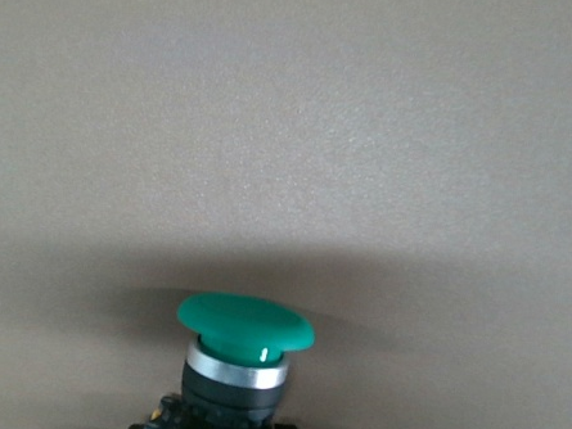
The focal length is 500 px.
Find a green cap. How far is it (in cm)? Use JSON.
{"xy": [246, 330], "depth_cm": 13.1}
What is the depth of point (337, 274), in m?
0.155
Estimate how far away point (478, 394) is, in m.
0.155
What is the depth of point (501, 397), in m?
0.154
